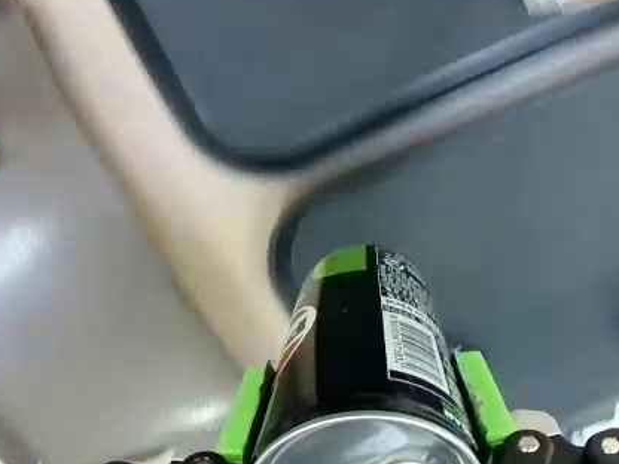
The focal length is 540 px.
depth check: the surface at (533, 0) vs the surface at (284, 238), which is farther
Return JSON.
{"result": "surface at (284, 238)"}
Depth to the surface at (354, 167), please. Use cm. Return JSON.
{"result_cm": 31.8}
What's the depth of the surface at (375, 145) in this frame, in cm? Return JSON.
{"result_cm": 31.1}
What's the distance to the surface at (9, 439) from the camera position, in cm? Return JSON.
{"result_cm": 43.0}
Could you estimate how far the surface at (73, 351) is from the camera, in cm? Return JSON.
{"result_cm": 38.7}
